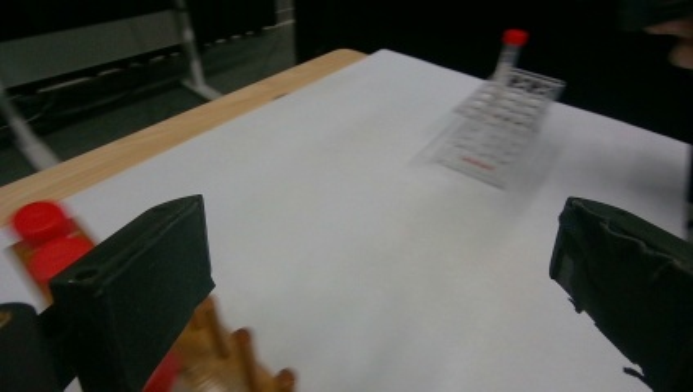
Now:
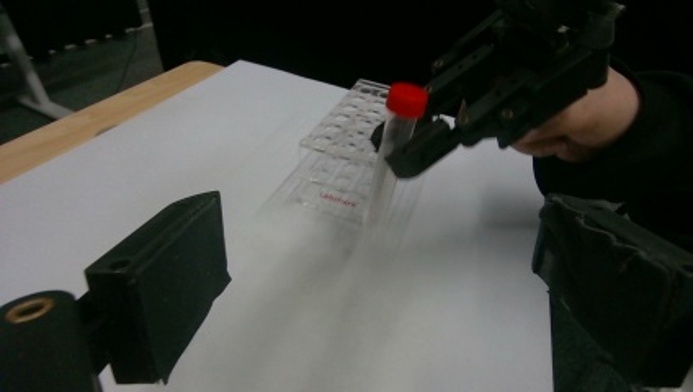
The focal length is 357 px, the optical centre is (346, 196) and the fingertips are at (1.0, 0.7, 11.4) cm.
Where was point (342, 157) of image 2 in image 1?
[487, 124]
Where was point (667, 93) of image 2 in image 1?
out of view
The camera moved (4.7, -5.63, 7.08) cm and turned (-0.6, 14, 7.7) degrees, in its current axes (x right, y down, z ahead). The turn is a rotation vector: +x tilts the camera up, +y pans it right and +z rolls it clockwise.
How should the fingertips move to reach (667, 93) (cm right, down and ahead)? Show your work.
Same point in image 1: out of view, so can't triangulate
Depth ≈ 23.9 cm
Right of the camera ≈ 21.8 cm
Down from the camera ≈ -7.0 cm
Offset = (right, down, depth) − fingertips = (21.8, -7.0, 23.9) − (1.0, 0.7, 11.4) = (20.8, -7.7, 12.5) cm
Is that point where the fingertips would close? no
